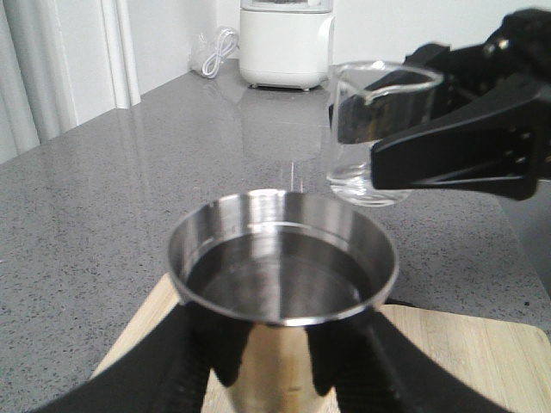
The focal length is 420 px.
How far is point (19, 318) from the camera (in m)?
0.314
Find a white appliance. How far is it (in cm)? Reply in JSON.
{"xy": [286, 34], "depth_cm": 89.9}
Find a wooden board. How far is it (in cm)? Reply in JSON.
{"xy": [502, 357], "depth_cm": 27.2}
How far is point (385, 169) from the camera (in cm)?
18.7
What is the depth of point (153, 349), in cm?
7.8
